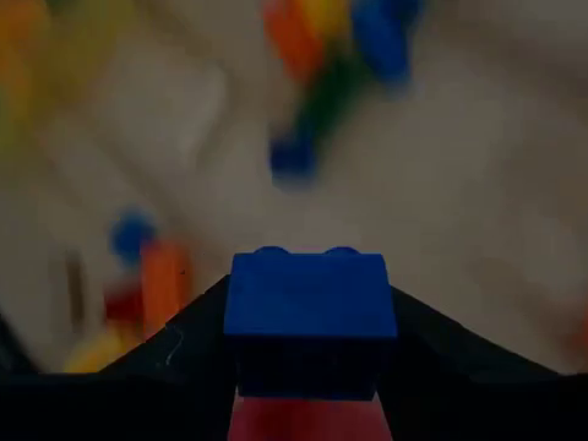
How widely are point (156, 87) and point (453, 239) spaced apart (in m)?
0.286

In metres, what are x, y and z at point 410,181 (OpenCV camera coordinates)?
(0.084, -0.028, 0.293)

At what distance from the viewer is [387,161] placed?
299 mm

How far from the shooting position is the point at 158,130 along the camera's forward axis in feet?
1.163

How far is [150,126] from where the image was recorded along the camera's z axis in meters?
0.357

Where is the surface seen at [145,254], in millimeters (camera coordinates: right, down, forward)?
(-123, 28, 319)

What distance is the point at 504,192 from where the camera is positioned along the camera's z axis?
0.276 meters

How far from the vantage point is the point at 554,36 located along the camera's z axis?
0.280m

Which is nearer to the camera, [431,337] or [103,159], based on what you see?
[431,337]

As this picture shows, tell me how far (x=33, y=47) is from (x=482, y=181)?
1.300 ft

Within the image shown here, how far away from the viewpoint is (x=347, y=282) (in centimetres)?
8.4

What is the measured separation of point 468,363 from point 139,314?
0.299 meters

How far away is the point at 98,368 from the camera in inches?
11.90

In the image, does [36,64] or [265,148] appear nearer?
[265,148]

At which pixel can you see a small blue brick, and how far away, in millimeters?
[310,309], 80 millimeters

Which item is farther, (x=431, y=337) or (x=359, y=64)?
(x=359, y=64)

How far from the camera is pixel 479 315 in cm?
27.0

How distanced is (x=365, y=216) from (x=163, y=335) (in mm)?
241
